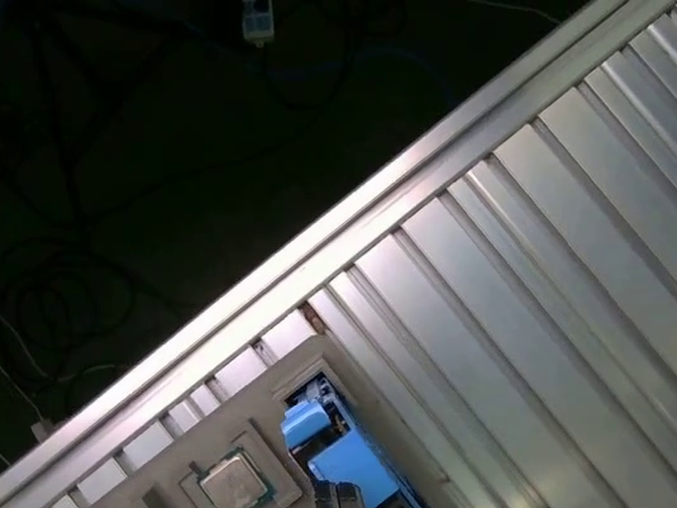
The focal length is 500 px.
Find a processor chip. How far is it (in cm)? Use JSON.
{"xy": [232, 484], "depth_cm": 31.0}
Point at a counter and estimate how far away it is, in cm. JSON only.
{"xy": [558, 318], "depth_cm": 33.0}
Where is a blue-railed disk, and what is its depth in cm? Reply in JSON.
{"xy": [346, 465], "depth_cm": 17.4}
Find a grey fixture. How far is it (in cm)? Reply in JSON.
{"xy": [155, 487], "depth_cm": 32.0}
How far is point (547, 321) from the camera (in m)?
0.33
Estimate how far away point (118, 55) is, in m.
1.18
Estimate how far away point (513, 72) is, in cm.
33.3
